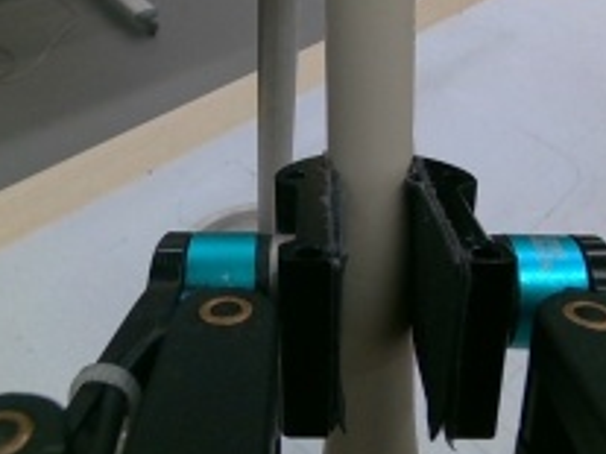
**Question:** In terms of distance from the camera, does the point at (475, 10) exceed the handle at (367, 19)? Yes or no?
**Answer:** yes

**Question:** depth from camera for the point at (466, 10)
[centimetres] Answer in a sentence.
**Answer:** It's 69.2 cm away.

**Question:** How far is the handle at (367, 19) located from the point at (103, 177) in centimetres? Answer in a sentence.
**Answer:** They're about 44.3 cm apart.

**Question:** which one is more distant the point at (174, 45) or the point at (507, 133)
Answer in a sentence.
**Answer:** The point at (174, 45) is the more distant one.

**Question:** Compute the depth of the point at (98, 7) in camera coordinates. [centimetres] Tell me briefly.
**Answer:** About 192.2 cm from the camera.

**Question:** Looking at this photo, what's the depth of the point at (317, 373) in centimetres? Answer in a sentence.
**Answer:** It's about 8.0 cm away.

